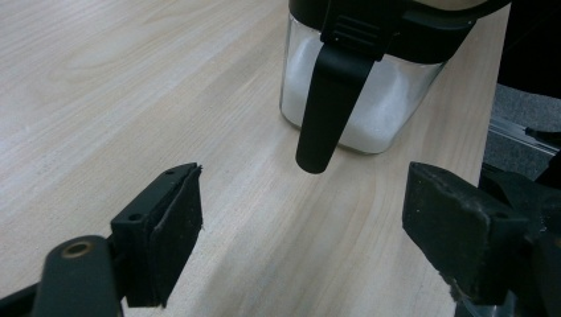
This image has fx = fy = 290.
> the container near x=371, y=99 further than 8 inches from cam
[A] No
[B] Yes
[A] No
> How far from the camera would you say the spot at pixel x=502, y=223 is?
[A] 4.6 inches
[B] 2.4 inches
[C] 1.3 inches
[B] 2.4 inches
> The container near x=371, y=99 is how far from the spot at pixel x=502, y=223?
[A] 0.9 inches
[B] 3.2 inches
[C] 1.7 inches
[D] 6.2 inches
[B] 3.2 inches
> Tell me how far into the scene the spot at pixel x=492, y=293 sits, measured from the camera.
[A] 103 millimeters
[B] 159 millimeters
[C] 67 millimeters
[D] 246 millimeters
[C] 67 millimeters
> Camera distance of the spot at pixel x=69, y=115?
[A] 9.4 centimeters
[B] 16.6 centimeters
[B] 16.6 centimeters
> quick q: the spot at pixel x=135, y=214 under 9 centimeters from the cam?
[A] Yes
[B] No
[A] Yes
